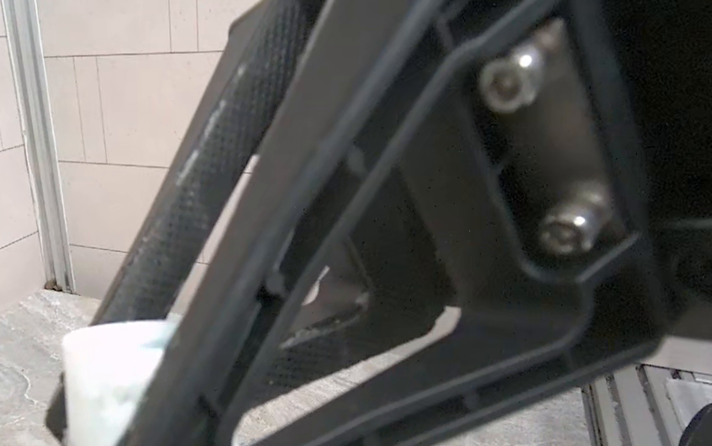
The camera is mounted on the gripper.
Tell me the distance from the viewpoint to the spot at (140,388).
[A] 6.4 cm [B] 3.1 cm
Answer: A
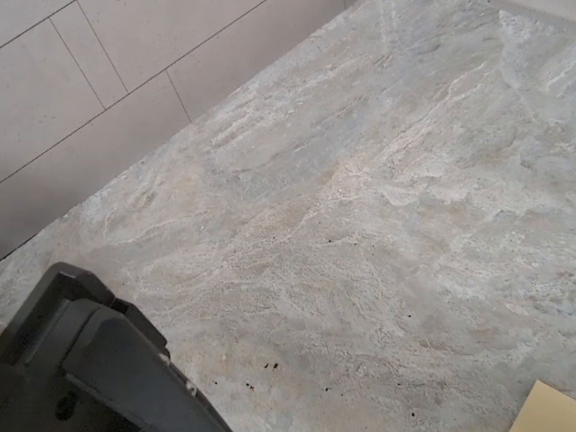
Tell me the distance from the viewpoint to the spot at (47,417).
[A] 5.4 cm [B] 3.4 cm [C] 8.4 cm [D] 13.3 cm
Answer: D
